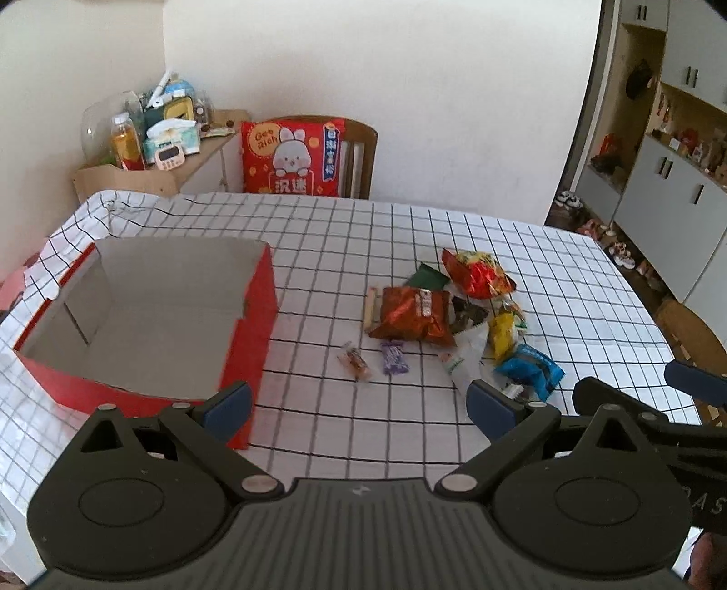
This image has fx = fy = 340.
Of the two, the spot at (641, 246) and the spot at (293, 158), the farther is the spot at (641, 246).
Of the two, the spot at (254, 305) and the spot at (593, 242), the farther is the spot at (593, 242).
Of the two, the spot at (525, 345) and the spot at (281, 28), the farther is the spot at (281, 28).
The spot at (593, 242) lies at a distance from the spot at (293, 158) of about 92.1 cm.
